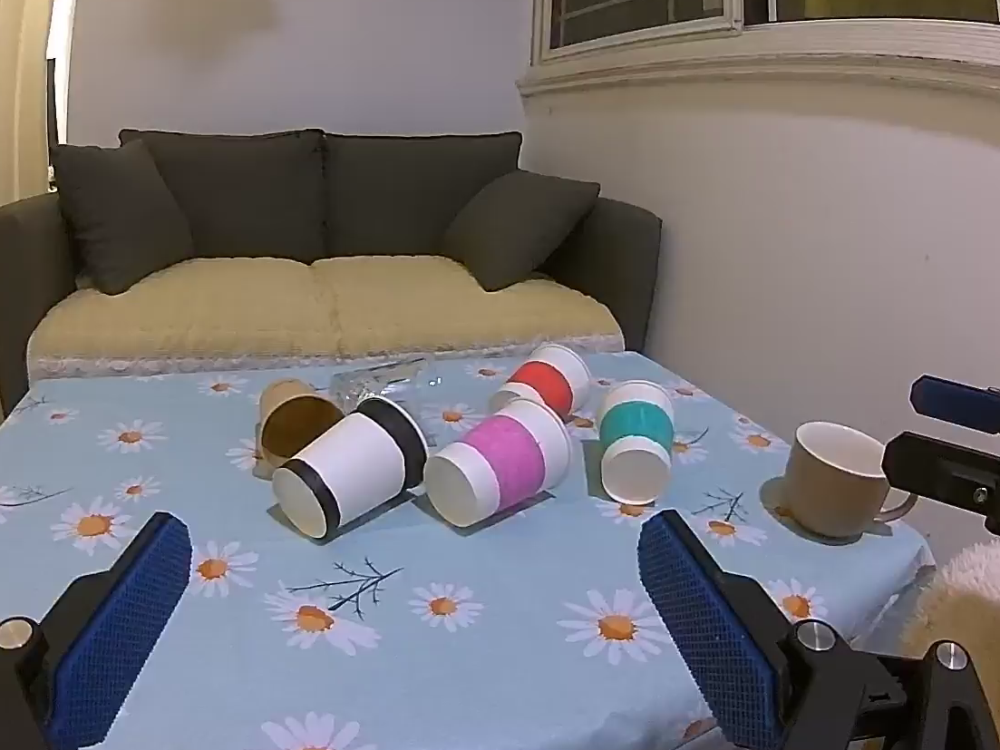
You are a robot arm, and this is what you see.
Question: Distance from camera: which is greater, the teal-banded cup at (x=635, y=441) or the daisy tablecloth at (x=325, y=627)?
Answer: The teal-banded cup

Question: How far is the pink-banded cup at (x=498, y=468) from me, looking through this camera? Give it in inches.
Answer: Approximately 14.2 in

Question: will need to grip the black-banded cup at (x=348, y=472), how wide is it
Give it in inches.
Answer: Approximately 2.4 in

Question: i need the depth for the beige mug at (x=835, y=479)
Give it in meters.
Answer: Approximately 0.324 m

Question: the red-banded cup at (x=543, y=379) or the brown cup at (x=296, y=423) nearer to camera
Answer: The brown cup

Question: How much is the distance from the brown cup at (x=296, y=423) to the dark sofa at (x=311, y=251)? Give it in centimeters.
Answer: Approximately 103.7 cm

